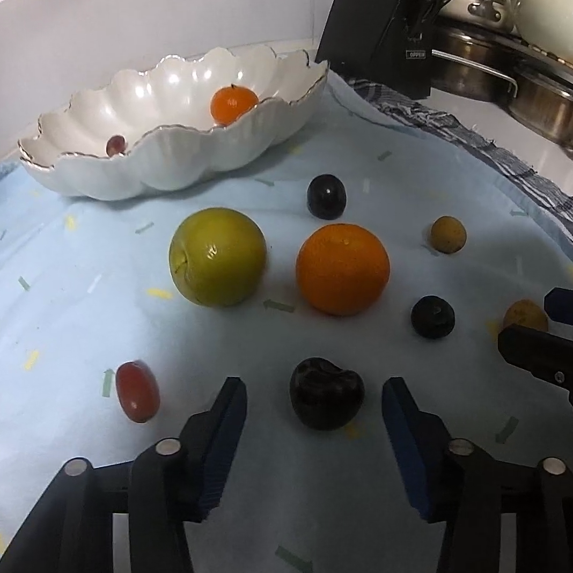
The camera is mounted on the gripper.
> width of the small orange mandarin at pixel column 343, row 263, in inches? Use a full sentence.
The width of the small orange mandarin at pixel column 343, row 263 is 1.7 inches.
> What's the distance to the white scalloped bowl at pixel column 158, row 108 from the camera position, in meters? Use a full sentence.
Along the camera's viewing axis, the white scalloped bowl at pixel column 158, row 108 is 0.309 meters out.
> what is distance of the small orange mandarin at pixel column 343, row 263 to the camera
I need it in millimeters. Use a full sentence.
The z-distance from the camera to the small orange mandarin at pixel column 343, row 263 is 144 millimeters.
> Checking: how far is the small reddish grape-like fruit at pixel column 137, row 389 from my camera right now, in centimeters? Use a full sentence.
The range from the camera to the small reddish grape-like fruit at pixel column 137, row 389 is 12.6 centimeters.
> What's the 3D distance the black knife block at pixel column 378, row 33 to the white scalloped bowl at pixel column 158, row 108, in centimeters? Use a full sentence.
Measured point to point, the black knife block at pixel column 378, row 33 and the white scalloped bowl at pixel column 158, row 108 are 28.4 centimeters apart.
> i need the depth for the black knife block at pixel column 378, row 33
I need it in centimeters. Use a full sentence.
The estimated depth of the black knife block at pixel column 378, row 33 from the camera is 30.5 centimeters.
